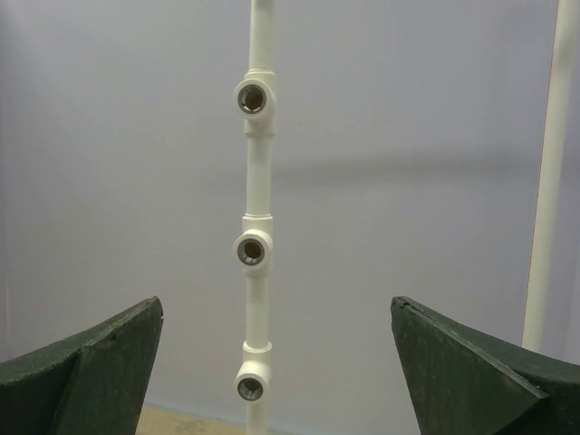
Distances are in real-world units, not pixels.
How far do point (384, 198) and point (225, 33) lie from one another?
42.6 centimetres

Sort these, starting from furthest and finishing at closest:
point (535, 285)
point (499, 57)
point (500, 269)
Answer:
point (500, 269)
point (499, 57)
point (535, 285)

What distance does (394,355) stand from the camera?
747 mm

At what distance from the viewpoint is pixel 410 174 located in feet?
2.261

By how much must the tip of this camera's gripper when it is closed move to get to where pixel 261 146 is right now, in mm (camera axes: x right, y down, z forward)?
(-25, -101, 259)

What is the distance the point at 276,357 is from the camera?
803 mm

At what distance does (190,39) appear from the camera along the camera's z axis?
752 mm

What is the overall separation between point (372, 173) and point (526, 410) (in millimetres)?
656

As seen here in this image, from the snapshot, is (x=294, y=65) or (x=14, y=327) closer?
(x=294, y=65)

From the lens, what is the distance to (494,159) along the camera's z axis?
0.653m

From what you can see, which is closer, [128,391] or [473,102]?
[128,391]

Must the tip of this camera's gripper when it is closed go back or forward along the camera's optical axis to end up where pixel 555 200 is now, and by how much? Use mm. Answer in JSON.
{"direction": "forward", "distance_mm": 389}

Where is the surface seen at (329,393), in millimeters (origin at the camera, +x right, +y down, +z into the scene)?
(79, 355, 787)

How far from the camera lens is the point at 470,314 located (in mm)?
702

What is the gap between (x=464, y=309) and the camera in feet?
2.306

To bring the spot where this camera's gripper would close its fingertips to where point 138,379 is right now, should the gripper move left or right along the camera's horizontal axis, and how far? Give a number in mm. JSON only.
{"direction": "left", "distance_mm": 42}

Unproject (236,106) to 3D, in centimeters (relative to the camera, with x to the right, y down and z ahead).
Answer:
(-5.2, -10.8, 38.2)

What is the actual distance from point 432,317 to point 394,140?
24.31 inches

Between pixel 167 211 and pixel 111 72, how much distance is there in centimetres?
30.7

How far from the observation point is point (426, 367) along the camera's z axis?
11.4 cm

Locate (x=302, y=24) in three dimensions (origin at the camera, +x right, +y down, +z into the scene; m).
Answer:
(0.021, -0.342, 0.700)

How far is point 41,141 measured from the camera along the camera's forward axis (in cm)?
86.8

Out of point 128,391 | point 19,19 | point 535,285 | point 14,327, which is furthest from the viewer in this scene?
point 14,327

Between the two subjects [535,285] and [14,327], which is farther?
[14,327]

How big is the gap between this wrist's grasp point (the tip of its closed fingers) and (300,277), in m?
0.627

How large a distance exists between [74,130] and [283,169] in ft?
1.561

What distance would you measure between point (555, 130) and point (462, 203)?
182mm
